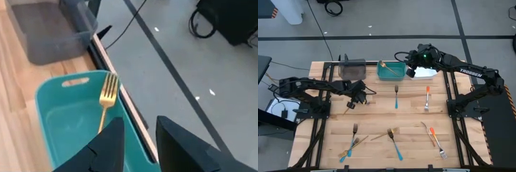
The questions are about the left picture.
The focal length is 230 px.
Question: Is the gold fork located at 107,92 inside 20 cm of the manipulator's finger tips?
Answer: No

